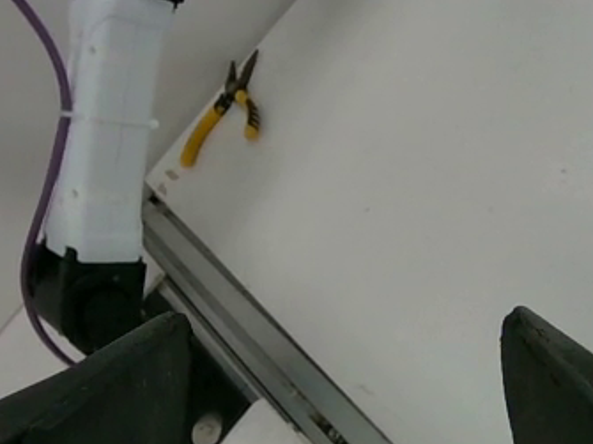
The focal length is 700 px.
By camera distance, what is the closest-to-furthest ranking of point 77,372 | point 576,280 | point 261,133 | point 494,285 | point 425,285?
point 77,372, point 576,280, point 494,285, point 425,285, point 261,133

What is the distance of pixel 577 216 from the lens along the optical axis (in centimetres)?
44.1

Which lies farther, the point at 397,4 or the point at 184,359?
the point at 397,4

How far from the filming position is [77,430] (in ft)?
0.309

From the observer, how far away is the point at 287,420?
1.666ft

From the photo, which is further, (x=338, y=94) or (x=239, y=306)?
(x=338, y=94)

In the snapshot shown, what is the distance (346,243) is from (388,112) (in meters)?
0.131

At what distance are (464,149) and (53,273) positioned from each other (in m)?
0.316

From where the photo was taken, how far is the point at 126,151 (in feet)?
1.694

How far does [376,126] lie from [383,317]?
0.191 meters

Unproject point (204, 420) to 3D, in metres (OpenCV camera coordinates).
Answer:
(-0.071, 0.155, 0.553)

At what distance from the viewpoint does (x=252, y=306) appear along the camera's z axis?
0.597 metres

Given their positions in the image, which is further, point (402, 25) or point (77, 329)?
point (402, 25)

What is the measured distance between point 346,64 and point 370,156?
0.453 feet

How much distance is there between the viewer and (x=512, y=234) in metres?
0.466

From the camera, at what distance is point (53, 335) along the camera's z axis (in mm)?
731

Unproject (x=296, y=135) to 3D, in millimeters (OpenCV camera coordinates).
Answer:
(1, -84, 682)

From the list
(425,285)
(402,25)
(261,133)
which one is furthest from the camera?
(261,133)

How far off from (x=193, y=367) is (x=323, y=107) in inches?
10.68

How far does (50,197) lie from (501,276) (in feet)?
1.079

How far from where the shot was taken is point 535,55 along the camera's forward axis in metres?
0.538

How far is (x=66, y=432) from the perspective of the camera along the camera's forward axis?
0.299 ft

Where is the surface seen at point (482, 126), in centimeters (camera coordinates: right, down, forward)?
(14.5, -7.4, 53.4)
